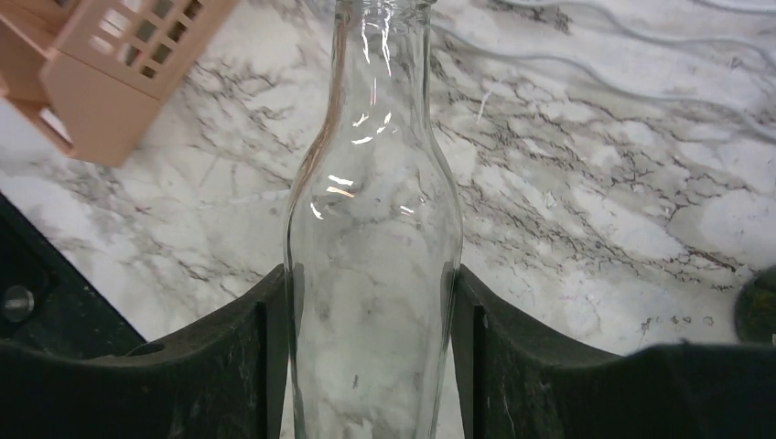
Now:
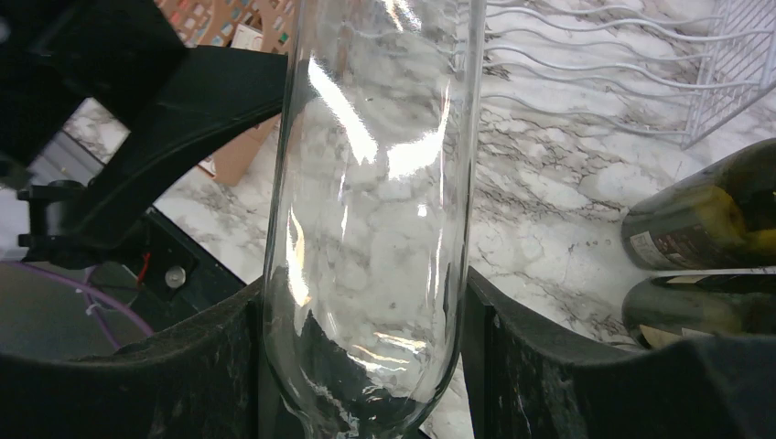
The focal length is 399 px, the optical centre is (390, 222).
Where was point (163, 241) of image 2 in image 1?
[4, 244]
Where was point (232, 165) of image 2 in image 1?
[108, 132]
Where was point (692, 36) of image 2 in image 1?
out of view
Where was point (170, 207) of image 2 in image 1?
[19, 190]
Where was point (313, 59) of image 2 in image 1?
moved
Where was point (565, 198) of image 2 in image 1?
[645, 241]
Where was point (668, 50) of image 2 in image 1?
out of view
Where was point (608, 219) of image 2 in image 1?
[712, 282]
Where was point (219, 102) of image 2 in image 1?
moved
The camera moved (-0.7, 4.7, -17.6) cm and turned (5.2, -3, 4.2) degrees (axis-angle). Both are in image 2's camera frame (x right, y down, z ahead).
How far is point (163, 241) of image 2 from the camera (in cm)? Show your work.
Match in image 1: (4, 244)
Lens distortion: small
Without the rotation = (4, 244) rotated by (-5.2, 3, -4.2) degrees = (42, 305)
Disparity in x = 42 - 163 = -121 px
Pixels from centre = 42 - 390 = -348 px
Depth = (focal length × move right - pixels from centre × move ahead) / disparity = (399 × (-0.7) - (-348) × (-17.6)) / (-121) = (-279.3 - 6124.8) / (-121) = -6404.1 / (-121) = 52.9 cm
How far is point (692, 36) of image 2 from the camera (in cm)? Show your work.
Match in image 1: out of view, so can't triangulate
Depth by eye ≈ 41.2 cm
